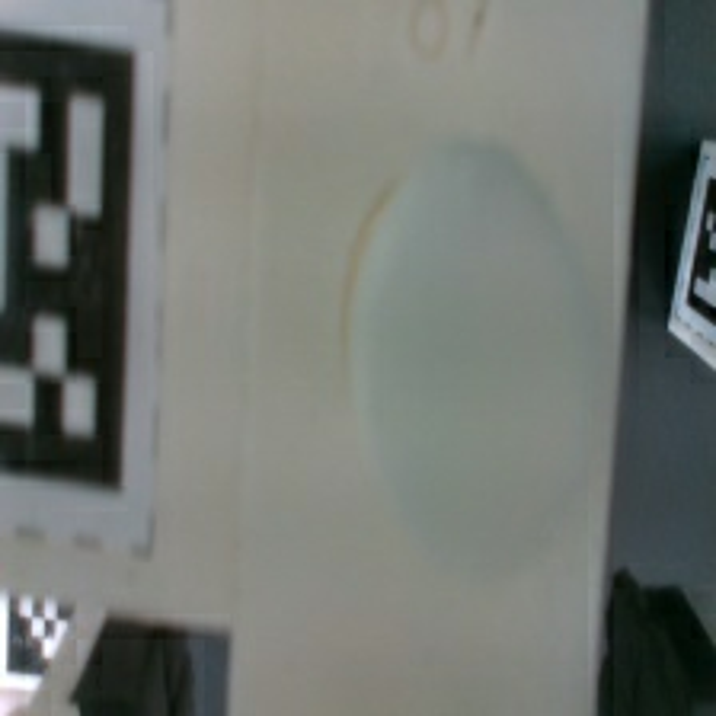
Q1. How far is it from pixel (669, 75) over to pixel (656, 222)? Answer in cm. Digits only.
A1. 2.2

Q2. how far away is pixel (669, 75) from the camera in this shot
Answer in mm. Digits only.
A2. 136

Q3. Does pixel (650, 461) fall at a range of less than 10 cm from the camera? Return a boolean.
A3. false

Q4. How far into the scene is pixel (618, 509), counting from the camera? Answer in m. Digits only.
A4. 0.157

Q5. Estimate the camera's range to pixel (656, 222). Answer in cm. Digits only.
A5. 14.3

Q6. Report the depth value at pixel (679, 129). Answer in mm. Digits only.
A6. 138

